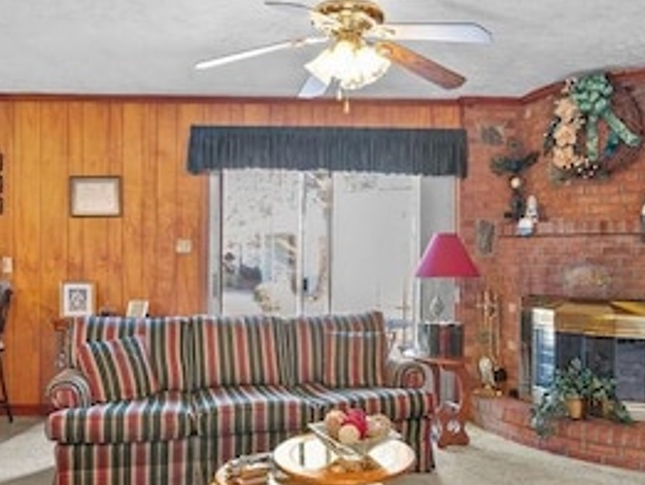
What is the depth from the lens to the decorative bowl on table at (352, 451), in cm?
273.0
